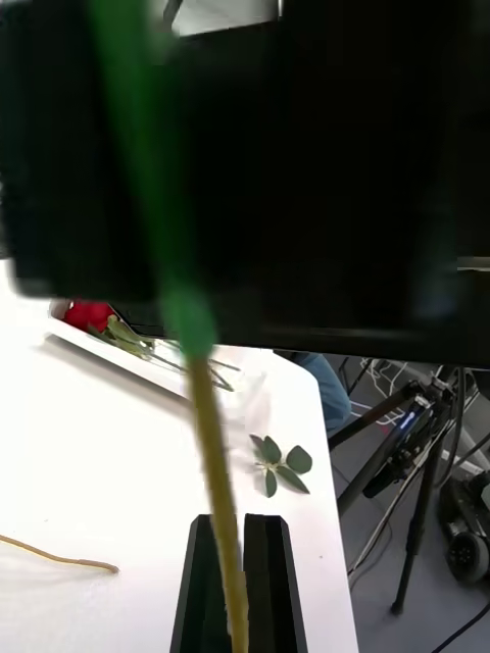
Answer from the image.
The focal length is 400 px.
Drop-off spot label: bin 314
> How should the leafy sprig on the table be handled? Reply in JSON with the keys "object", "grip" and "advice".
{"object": "leafy sprig", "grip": "gentle", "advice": "Pick it up by the stem and avoid crushing the leaves."}
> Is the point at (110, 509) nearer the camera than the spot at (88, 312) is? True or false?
True
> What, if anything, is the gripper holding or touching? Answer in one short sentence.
The gripper seems to be holding a long, thin yellow-brown strand with a green upper part.
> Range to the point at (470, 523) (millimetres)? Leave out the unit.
1937
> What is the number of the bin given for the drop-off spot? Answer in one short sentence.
The drop-off spot is bin 314.
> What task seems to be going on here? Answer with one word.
Floristry
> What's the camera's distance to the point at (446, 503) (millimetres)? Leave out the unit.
2156
